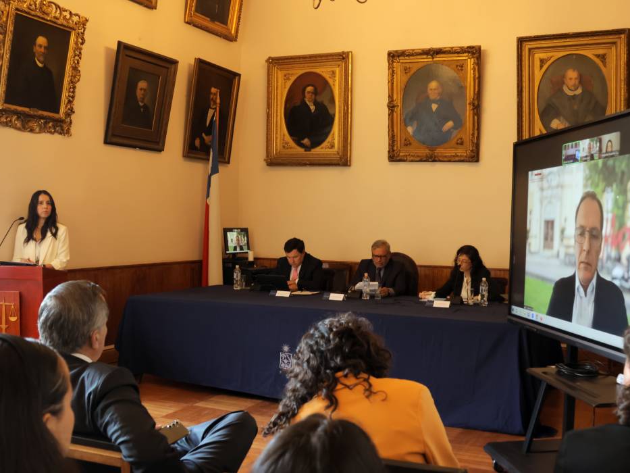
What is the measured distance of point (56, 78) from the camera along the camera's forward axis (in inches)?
249

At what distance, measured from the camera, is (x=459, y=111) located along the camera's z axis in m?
7.80

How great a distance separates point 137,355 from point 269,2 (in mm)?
5150

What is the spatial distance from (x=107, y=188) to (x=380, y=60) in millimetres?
3681

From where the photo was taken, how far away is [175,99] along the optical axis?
7.91 m

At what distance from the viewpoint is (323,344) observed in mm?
2256

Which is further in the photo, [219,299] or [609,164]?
[219,299]

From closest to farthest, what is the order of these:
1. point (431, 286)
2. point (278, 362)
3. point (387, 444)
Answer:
point (387, 444) → point (278, 362) → point (431, 286)

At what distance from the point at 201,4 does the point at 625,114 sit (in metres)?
6.10

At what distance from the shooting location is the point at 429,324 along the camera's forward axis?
5086 mm

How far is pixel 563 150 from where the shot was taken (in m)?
3.87

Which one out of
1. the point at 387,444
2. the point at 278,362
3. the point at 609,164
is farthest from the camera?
the point at 278,362

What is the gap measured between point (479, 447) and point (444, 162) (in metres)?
4.11

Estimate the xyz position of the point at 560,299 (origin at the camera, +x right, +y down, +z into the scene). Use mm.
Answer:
(1449, 368, 3851)

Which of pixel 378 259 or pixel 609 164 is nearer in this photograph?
pixel 609 164

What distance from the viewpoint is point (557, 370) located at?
12.2 feet

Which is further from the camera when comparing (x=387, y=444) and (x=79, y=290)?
(x=79, y=290)

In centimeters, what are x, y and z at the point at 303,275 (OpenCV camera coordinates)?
(-12, 41, 692)

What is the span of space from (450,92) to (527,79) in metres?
0.89

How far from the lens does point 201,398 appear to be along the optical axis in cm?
600

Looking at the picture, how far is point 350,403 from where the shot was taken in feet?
6.85

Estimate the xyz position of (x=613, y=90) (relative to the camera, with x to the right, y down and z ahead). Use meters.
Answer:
(3.24, -1.58, 7.08)

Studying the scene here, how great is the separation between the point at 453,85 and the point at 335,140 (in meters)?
1.64
